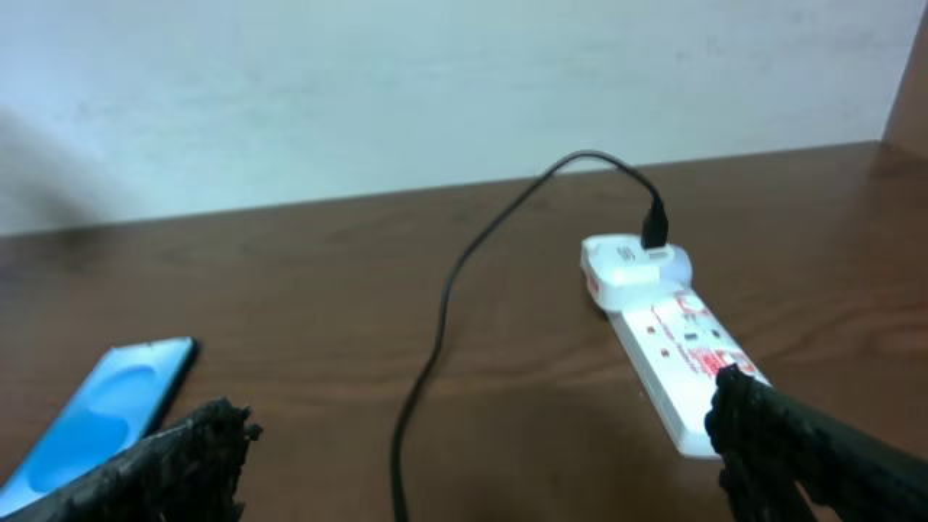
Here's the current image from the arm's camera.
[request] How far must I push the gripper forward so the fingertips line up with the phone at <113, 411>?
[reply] 172 millimetres in the pointing direction.
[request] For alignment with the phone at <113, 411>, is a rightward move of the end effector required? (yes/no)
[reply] No
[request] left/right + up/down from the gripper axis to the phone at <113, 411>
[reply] You'd move 237 millimetres to the left and 155 millimetres down.
